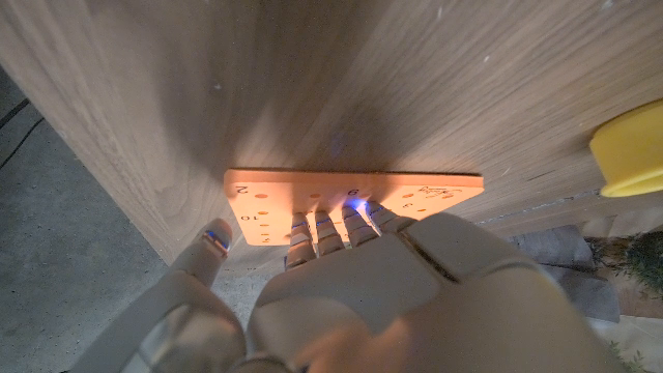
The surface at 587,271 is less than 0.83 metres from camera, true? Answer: Yes.
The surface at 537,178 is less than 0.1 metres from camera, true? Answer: No.
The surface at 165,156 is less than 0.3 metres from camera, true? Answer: Yes.
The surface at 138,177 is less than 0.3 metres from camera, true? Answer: Yes.
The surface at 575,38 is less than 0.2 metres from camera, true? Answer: Yes.
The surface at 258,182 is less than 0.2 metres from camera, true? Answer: Yes.
